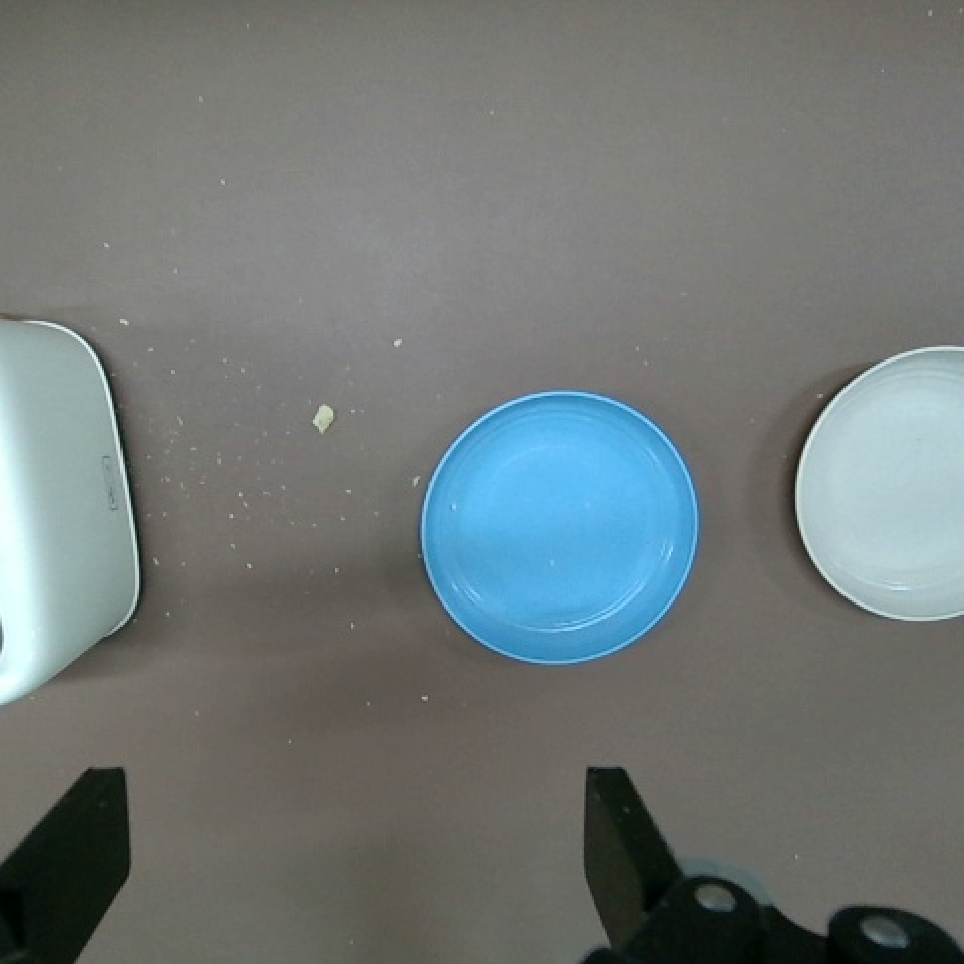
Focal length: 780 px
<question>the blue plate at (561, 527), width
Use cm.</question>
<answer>19.8 cm.</answer>
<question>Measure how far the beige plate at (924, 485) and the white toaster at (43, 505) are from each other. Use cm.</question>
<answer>60.0 cm.</answer>
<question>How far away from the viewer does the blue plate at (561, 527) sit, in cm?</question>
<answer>57.2 cm.</answer>
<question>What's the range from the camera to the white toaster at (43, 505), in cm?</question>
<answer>43.6 cm.</answer>
